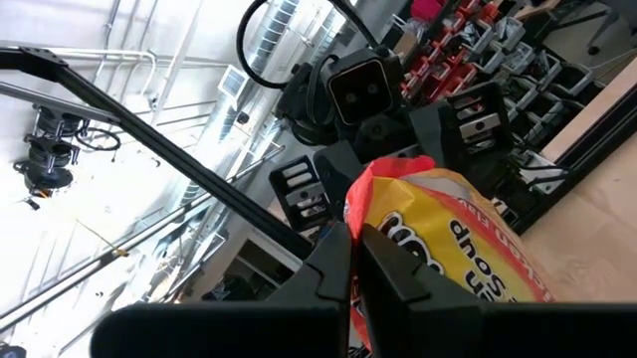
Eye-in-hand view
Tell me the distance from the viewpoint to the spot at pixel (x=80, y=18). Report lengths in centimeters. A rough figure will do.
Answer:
approximately 212 centimeters
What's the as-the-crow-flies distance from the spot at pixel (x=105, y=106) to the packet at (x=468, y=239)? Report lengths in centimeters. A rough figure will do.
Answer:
approximately 82 centimeters
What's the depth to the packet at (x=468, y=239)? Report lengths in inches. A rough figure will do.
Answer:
approximately 4 inches
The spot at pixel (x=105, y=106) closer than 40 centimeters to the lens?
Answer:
no
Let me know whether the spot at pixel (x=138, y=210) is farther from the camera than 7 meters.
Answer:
no
